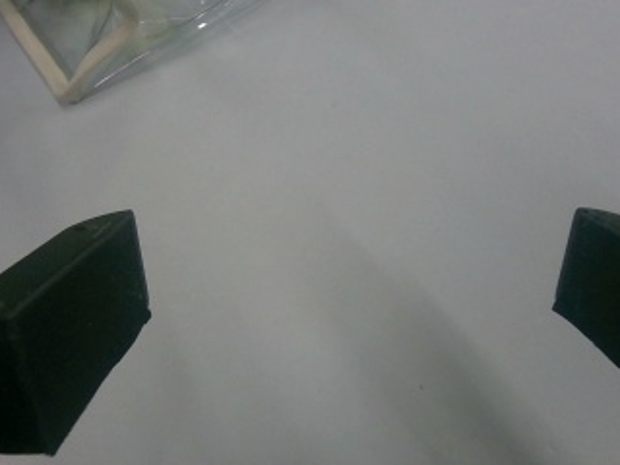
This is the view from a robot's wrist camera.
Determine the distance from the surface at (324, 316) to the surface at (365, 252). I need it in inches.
1.2 in
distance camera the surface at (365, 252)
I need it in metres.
0.165 m
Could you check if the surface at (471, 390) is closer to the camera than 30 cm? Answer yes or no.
yes
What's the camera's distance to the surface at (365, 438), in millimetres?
134 mm
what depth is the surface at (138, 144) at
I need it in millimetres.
220 mm
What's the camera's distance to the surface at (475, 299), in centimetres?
14.9 cm
